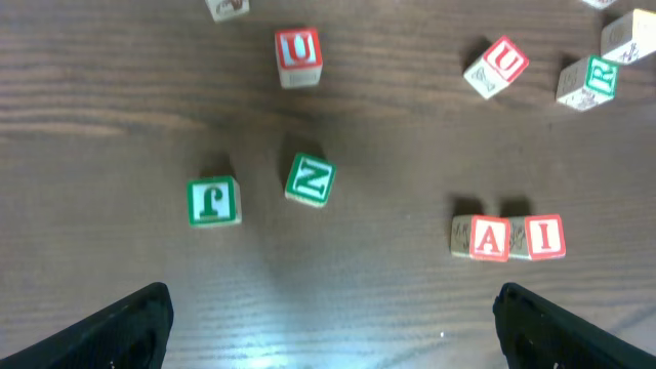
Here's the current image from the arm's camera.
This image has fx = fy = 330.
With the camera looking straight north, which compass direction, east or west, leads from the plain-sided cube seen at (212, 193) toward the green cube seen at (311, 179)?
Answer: east
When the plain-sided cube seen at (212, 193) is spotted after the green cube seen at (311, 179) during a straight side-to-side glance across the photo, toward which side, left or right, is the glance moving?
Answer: left
